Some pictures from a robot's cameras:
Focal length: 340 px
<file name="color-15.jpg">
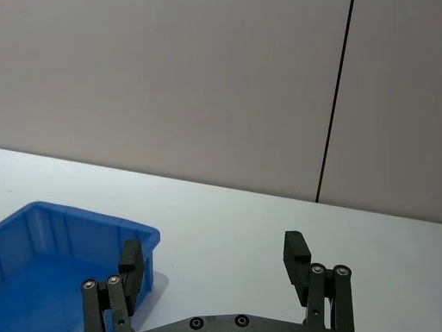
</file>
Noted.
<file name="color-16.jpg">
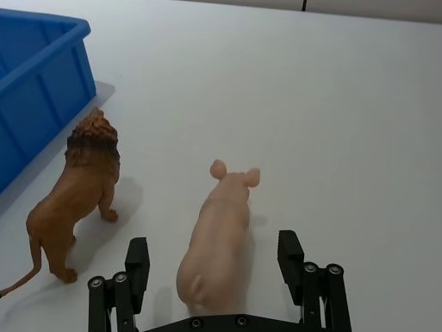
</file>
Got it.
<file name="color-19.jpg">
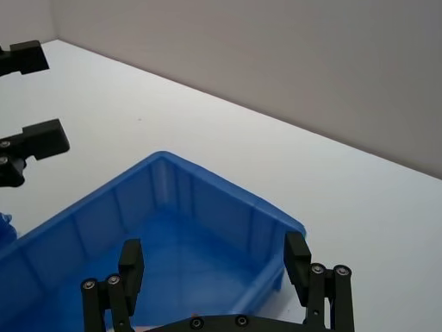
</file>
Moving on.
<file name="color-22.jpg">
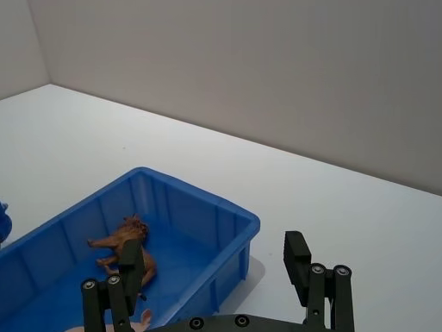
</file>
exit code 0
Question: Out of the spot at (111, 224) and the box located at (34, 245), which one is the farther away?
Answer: The spot at (111, 224)

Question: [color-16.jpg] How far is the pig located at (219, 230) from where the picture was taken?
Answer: 18.2 cm

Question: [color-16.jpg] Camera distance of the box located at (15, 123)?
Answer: 24.4 cm

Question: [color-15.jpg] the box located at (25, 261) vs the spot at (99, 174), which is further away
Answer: The spot at (99, 174)

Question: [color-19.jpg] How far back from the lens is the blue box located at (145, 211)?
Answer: 37.3 cm

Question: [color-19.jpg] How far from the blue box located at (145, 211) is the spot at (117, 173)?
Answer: 10.3 cm

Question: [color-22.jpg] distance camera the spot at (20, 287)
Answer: 32.2 cm

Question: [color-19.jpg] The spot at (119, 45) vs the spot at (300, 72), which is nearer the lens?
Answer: The spot at (300, 72)

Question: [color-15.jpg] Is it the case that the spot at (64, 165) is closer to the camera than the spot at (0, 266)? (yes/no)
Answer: No

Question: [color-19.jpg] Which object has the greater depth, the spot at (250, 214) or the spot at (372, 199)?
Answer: The spot at (372, 199)

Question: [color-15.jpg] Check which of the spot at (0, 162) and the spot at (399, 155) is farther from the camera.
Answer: The spot at (0, 162)

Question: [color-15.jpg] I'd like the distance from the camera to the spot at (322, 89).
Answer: 50.7 cm

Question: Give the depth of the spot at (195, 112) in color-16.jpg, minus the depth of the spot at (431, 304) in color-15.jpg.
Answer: -7.0 cm

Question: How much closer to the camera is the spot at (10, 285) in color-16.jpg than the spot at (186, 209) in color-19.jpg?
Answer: 18.9 cm

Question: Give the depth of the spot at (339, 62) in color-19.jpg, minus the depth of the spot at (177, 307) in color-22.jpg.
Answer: 20.0 cm

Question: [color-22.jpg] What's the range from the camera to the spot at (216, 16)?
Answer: 54.1 cm

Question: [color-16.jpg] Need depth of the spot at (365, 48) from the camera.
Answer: 40.4 cm

